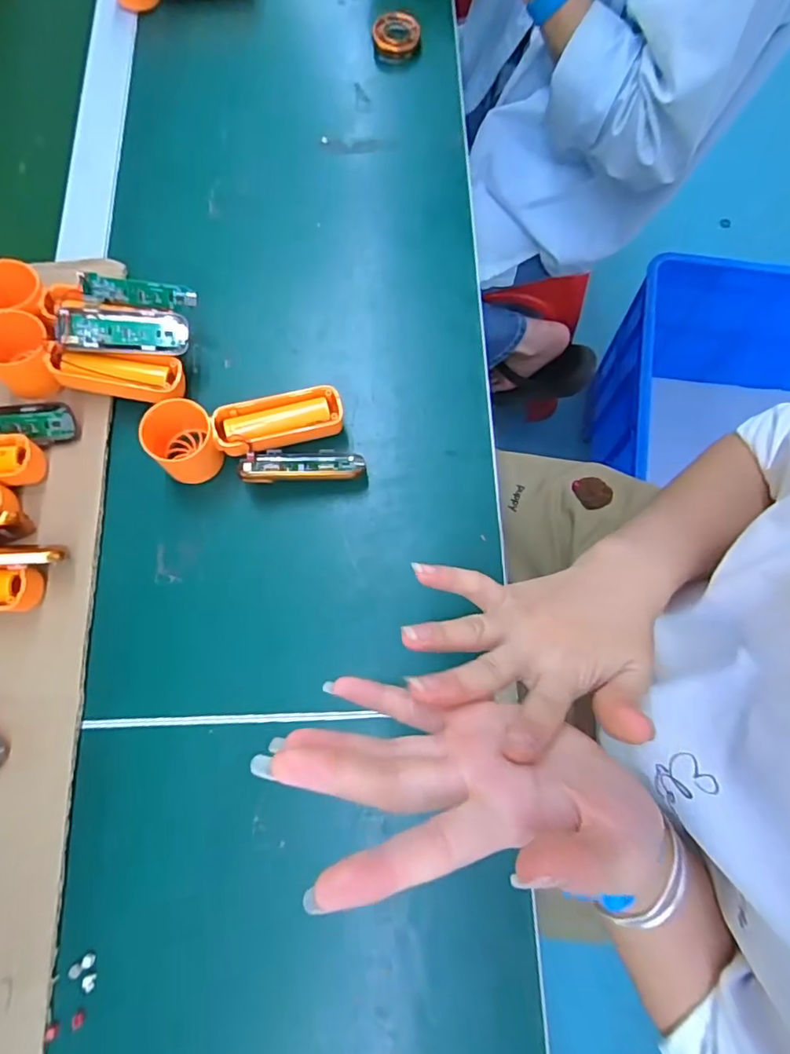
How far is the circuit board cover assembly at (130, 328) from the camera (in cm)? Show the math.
Opposite edges: (55, 327), (190, 334)
Physical size: about 9.3 cm
Apparent size = sqrt((190 - 55)^2 + (334 - 327)^2) = 135 px
Focal length: about 540 px
Depth = focal length * physical size / apparent size = 540 * 9.3 / 135 = 37.2 cm
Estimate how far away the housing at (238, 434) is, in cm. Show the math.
Opposite edges: (139, 445), (343, 427)
Physical size: about 14.0 cm
Apparent size = sqrt((343 - 139)^2 + (445 - 427)^2) = 205 px
Depth = focal length * physical size / apparent size = 540 * 14.0 / 205 = 36.9 cm
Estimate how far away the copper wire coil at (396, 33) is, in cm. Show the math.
Opposite edges: (396, 10), (396, 62)
Physical size: about 4.6 cm
Apparent size = 62 - 10 = 52 px
Depth = focal length * physical size / apparent size = 540 * 4.6 / 52 = 47.8 cm
